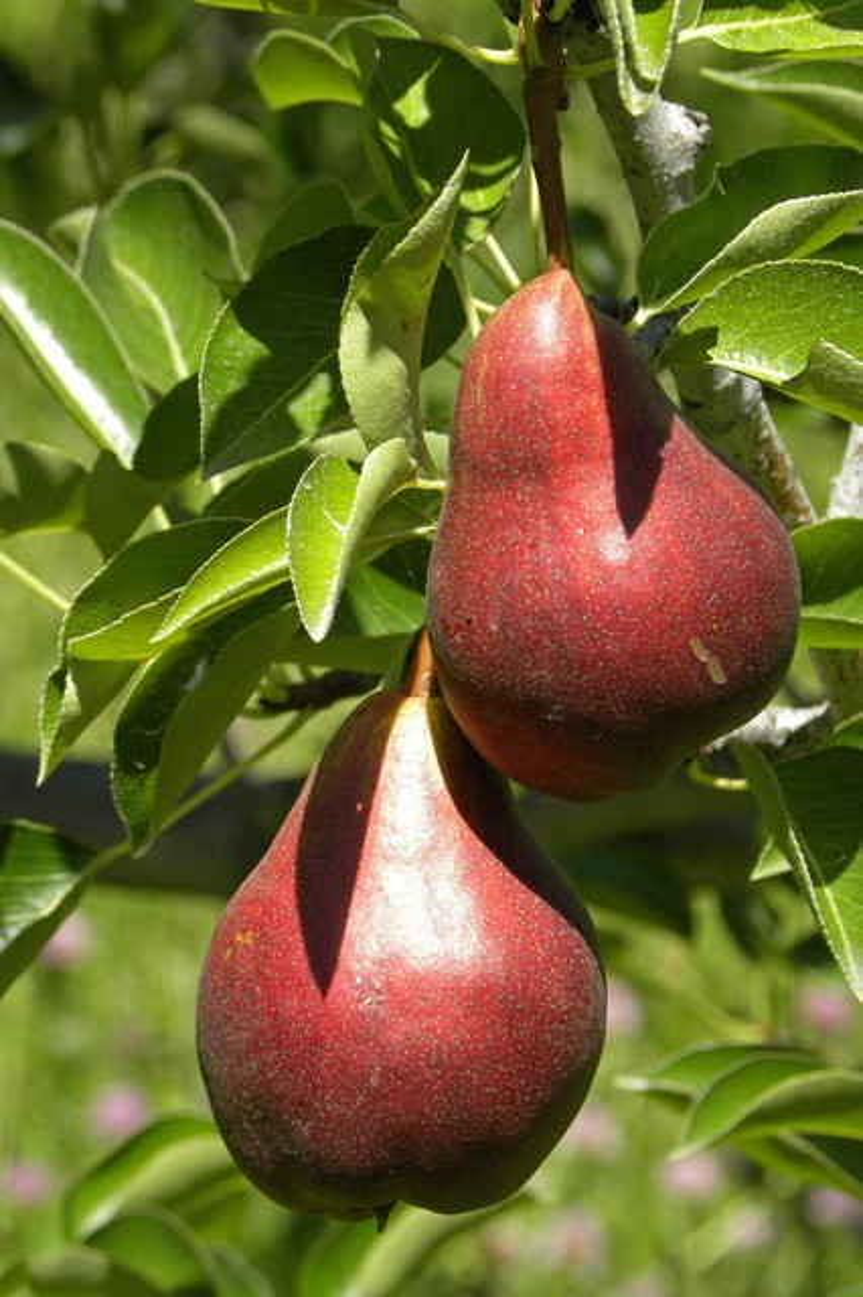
[request] Range to the surface at <394, 331>? Answer in centimeters. Leave out the unit.
[reply] 45.2
[request] How far does the red pear at <598, 562> lie from the point of view of this shot? Answer in centimeters. Leave out the unit.
[reply] 42.2
[request] The green leaf at <394, 323> is how far from the camera? Answer in centimeters. Leave out the unit.
[reply] 45.1
[request] Please determine how far apart the red pear at <598, 562> and the surface at <394, 331> are. Answer in centimeters. Leave out the unit.
[reply] 6.4
[request] I want to know how far the surface at <236, 631> is from the camera. Answer in centimeters. Leave out the unit.
[reply] 48.9
[request] Could you estimate how far the surface at <564, 688> is from the camera? Answer in centimeters. Leave out the unit.
[reply] 42.2
